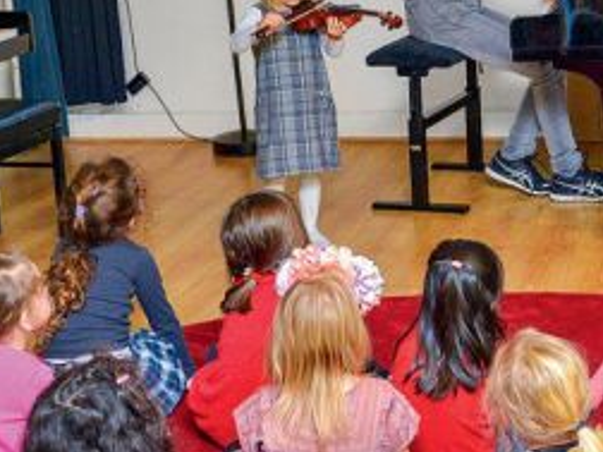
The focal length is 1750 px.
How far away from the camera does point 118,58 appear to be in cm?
772

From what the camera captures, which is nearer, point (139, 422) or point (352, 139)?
point (139, 422)

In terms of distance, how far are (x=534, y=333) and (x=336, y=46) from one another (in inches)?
102

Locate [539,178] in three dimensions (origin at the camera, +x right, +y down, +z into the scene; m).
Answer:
(0.87, -0.18, 6.38)

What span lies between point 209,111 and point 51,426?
194 inches

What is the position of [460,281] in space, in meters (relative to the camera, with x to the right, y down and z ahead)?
(0.33, 0.11, 3.57)

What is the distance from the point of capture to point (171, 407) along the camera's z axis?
14.4 ft

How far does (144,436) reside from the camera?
2.99 metres

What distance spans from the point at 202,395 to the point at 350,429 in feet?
2.89

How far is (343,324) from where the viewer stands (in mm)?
3336

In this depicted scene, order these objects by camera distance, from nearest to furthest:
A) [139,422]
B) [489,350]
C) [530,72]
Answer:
[139,422]
[489,350]
[530,72]

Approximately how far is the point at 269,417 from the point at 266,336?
24.1 inches

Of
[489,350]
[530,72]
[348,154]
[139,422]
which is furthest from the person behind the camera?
[348,154]

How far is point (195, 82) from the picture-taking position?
25.5 feet

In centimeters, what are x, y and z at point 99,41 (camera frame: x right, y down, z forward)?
(-88, -80, 766)

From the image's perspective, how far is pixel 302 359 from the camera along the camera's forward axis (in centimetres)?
334

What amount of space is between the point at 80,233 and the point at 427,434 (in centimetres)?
111

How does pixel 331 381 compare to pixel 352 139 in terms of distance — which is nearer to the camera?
pixel 331 381

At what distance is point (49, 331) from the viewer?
13.5 feet

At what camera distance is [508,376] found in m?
3.02

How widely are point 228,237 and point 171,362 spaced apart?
0.45 meters

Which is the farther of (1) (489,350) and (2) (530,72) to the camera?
(2) (530,72)

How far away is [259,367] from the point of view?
13.3 ft
